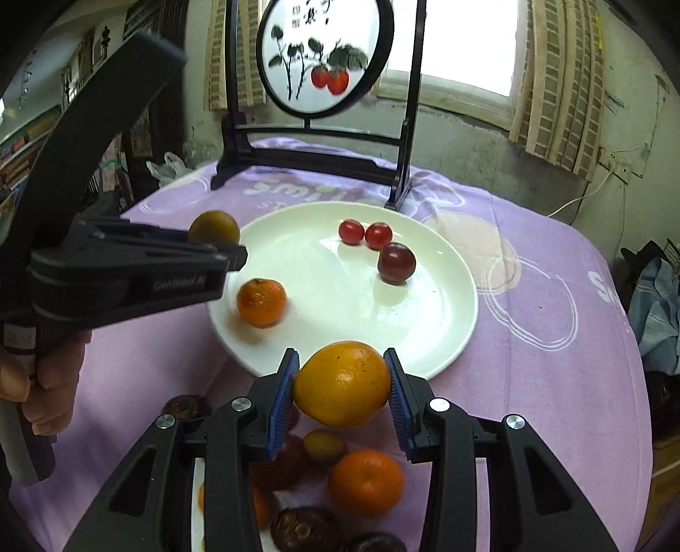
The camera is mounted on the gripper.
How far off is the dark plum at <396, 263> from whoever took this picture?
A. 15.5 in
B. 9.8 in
B

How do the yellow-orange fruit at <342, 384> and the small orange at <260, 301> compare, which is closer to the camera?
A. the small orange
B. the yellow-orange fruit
B

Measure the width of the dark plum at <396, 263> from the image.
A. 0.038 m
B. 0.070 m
A

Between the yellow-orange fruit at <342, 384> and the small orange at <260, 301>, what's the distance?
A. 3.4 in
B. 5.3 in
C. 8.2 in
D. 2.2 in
B

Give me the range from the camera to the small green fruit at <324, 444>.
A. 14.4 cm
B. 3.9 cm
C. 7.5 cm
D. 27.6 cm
A

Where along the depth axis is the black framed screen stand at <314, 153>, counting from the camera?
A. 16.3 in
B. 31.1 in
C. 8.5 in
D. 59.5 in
A

